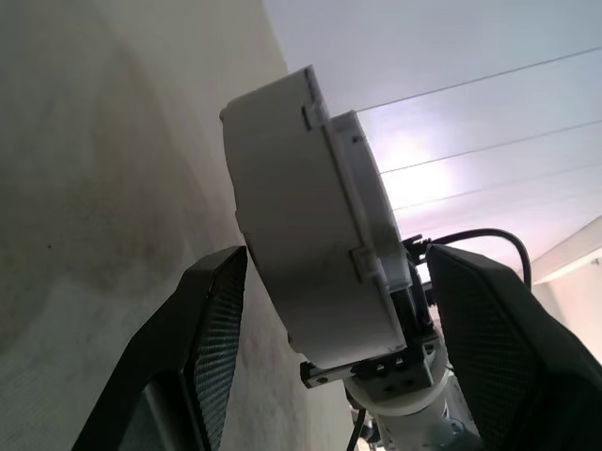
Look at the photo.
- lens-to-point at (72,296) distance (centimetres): 8.8
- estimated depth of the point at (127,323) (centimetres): 10.5
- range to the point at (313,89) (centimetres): 9.7
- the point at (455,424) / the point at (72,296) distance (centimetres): 23.6
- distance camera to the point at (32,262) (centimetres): 8.0
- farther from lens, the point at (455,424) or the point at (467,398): point at (455,424)
